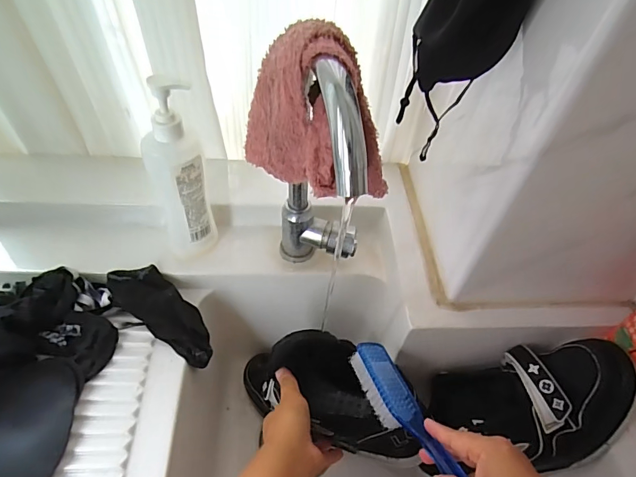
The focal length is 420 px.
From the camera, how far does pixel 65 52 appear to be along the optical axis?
0.51 metres

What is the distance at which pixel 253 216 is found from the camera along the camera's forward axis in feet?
2.03

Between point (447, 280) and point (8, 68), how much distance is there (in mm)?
591

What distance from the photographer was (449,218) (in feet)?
1.58

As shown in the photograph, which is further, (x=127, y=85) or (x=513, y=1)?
(x=127, y=85)

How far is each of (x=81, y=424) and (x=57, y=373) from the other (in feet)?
0.20

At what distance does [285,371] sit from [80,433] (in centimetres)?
22.2

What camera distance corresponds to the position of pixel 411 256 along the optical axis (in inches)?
21.48

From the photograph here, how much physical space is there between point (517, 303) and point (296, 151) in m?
0.32

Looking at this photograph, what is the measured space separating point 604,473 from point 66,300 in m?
0.63

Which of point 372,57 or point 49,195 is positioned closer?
point 372,57

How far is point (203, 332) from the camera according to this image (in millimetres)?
530

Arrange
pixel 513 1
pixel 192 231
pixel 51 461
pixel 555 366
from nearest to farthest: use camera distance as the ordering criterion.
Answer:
1. pixel 513 1
2. pixel 51 461
3. pixel 555 366
4. pixel 192 231

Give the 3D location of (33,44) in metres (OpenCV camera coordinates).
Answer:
(-0.333, -0.227, 0.507)

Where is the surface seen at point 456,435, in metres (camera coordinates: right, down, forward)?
(0.121, 0.172, 0.357)

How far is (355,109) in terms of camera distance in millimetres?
293

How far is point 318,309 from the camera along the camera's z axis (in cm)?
60.8

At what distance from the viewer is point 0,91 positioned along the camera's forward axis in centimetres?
54.7

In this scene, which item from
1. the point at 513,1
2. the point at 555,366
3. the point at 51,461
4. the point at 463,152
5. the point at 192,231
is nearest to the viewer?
the point at 513,1

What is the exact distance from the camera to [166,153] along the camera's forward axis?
17.81 inches

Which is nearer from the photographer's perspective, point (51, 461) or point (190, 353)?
point (51, 461)

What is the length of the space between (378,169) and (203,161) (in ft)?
0.72

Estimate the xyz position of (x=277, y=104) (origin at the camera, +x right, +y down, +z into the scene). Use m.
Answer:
(-0.034, -0.111, 0.358)
